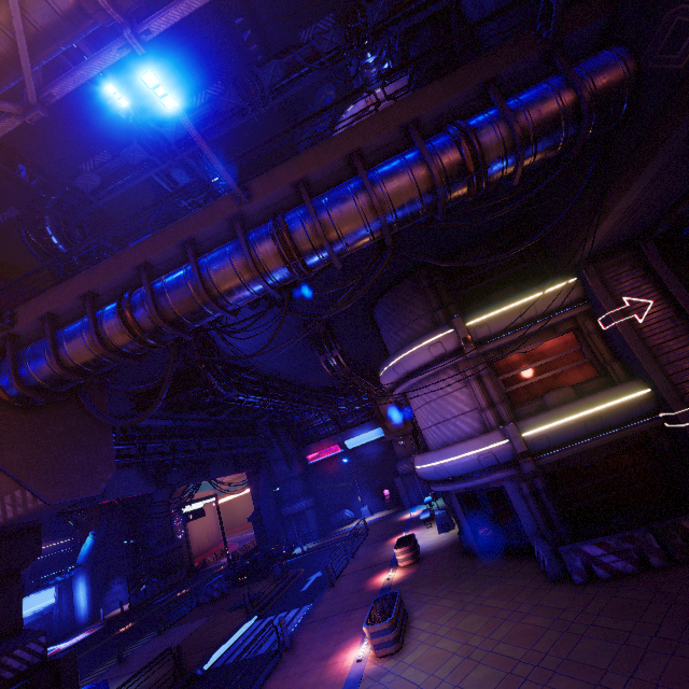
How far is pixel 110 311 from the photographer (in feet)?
32.2

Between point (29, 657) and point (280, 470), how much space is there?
79.1ft

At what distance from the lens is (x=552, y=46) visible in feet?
25.5

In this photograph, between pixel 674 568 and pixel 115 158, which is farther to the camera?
pixel 115 158

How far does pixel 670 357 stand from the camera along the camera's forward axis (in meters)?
11.9

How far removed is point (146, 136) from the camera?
618 inches

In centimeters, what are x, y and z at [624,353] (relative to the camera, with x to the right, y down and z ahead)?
(1025, 33, 1259)

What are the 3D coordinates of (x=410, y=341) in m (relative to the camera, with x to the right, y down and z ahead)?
(2.94, -0.12, 15.31)

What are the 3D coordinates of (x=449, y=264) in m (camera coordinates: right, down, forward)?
(2.88, -2.20, 9.45)

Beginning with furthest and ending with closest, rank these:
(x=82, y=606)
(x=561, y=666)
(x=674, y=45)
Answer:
(x=82, y=606)
(x=561, y=666)
(x=674, y=45)

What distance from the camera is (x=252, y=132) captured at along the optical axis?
65.8m

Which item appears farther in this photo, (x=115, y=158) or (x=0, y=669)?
(x=115, y=158)

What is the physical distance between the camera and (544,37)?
7762 mm

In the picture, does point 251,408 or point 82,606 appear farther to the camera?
point 82,606

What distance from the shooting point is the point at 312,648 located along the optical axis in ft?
40.3

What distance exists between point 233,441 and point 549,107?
2912 cm

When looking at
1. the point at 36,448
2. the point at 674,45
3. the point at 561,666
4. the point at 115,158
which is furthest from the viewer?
the point at 115,158

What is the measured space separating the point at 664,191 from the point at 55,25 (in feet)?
48.5

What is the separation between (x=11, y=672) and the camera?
11539 millimetres

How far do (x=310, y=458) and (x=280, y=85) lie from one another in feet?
109

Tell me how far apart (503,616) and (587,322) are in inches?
421

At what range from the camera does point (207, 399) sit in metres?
20.0

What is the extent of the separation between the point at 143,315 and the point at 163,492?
138 ft
